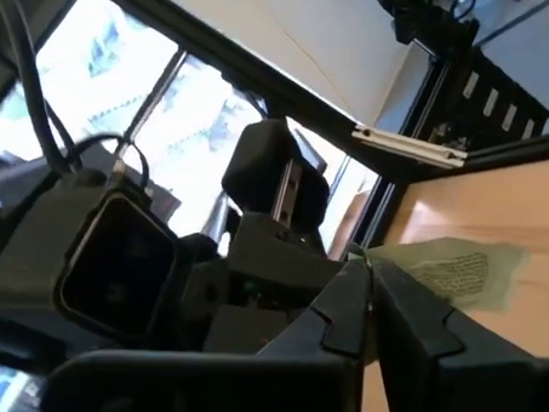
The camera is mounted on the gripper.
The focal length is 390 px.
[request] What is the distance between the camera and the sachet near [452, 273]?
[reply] About 4.2 inches
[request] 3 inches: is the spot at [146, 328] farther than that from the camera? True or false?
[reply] True
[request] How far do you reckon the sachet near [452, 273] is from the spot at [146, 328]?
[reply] About 4.4 inches
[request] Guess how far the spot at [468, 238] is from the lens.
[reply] About 15.3 inches
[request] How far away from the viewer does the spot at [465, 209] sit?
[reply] About 16.4 inches
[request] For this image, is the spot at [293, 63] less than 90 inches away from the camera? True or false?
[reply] False
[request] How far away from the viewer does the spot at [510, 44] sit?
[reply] About 75.9 inches
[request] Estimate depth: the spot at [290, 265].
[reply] About 6.4 inches
